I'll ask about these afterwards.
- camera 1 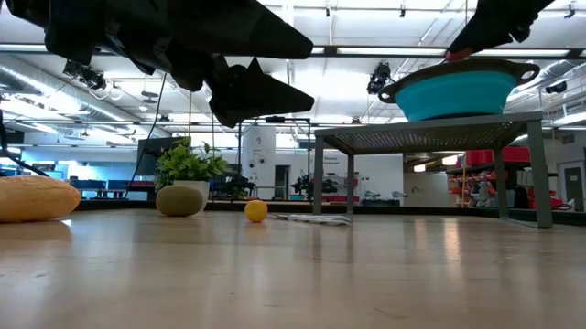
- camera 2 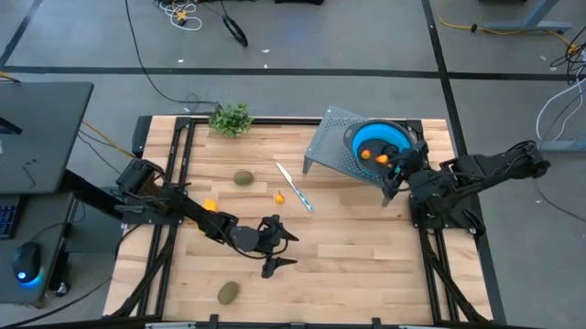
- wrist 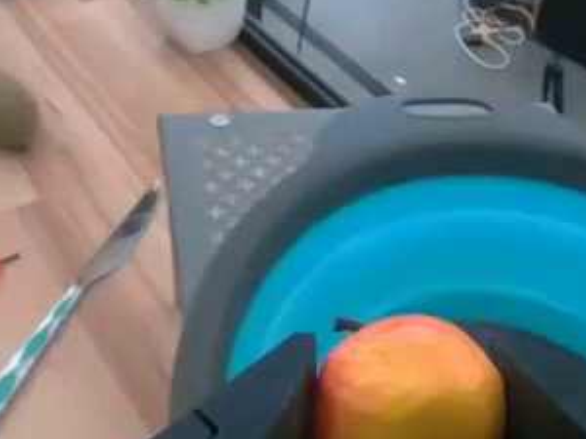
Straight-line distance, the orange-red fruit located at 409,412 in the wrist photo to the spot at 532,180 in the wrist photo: 15 cm.
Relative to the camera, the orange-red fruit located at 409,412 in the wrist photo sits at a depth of 8 cm.
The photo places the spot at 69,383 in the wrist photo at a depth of 39 cm.
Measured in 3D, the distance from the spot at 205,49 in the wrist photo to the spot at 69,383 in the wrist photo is 37 cm.
